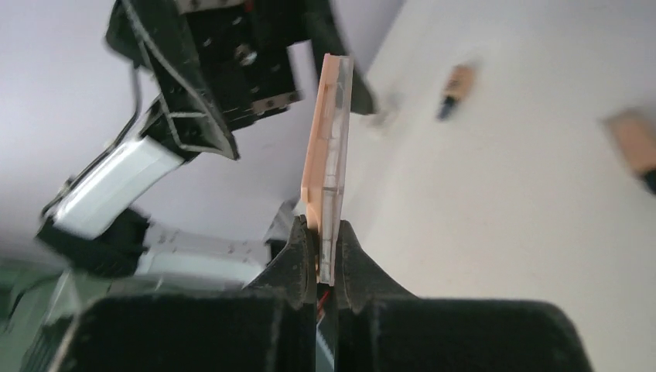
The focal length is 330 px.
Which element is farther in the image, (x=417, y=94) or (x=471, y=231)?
(x=417, y=94)

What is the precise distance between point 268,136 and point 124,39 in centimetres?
56.1

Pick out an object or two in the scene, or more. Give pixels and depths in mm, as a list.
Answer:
- thin peach palette (328, 147): 102 mm

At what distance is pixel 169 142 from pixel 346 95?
0.957 feet

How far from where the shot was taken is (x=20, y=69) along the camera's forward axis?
0.578 m

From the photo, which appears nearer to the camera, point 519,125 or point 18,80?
point 519,125

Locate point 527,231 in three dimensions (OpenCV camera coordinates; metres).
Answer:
(0.240, 0.055, 0.403)

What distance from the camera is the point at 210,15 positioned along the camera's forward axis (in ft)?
0.774

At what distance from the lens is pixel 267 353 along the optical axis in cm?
3.1

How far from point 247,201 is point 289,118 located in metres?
0.243

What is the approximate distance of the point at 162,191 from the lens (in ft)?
2.527

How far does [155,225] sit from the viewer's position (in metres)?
0.507

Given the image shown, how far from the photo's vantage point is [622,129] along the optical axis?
33.7 centimetres

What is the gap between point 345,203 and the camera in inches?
27.60

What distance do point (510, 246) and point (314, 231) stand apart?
1.237ft

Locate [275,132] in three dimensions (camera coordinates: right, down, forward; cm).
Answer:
(-13.9, -13.4, 84.2)

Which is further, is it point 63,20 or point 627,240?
point 63,20

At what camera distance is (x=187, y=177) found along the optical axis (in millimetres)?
785
